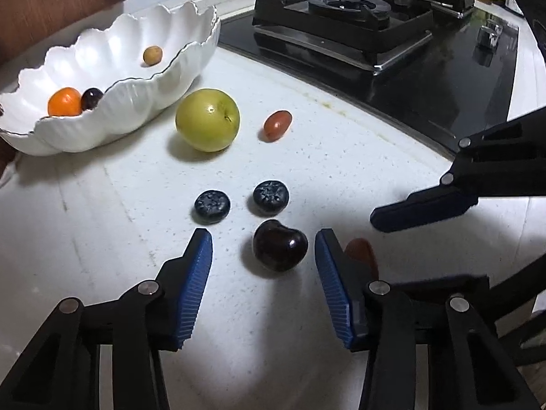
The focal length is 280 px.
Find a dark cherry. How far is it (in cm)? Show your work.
Pixel: (280, 247)
Edge pixels: (253, 236), (302, 258)
Span in the image = sqrt((302 - 253)^2 + (258 - 236)^2) = 54 px
Physical span ≈ 2.8 cm
Distance = focal length * physical span / span in the image = 280 * 2.8 / 54 = 14.5 cm
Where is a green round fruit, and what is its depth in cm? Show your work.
Pixel: (206, 118)
Edge pixels: (175, 120), (239, 120)
Span in the image = 239 - 175 = 64 px
Physical span ≈ 4.7 cm
Distance = focal length * physical span / span in the image = 280 * 4.7 / 64 = 20.6 cm
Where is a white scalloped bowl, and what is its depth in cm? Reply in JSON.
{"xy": [106, 60], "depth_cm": 34.6}
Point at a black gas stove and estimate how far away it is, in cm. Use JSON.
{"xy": [424, 68], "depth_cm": 28.2}
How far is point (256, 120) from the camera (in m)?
0.240
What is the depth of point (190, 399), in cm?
9.9
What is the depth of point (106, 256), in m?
0.159
